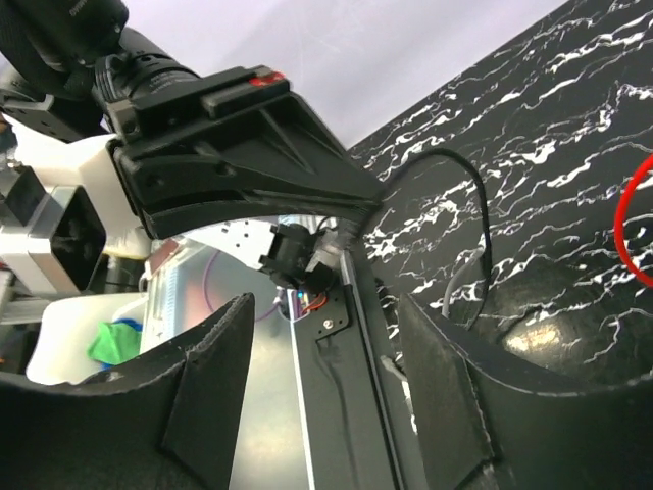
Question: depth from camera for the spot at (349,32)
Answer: 66.0 centimetres or so.

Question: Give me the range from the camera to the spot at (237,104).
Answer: It's roughly 20.7 centimetres from the lens.

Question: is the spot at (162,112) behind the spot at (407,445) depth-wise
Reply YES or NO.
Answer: NO

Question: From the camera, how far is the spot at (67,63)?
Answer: Its depth is about 22.4 centimetres.

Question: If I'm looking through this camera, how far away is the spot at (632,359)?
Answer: Looks like 39.7 centimetres.

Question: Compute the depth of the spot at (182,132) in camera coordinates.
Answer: Its depth is about 19.6 centimetres.

